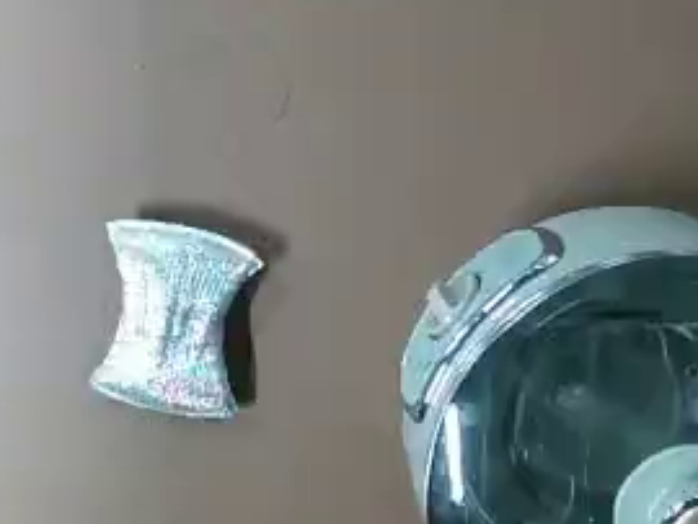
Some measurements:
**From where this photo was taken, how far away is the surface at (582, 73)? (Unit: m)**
0.579 metres.

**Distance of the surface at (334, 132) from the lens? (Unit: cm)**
58.8 centimetres.

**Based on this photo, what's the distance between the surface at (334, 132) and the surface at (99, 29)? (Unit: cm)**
14.9 centimetres.

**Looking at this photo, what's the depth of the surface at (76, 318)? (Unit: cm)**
61.3 centimetres.

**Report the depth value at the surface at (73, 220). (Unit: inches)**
23.7 inches.

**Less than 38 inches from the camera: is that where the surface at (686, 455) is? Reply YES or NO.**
YES.

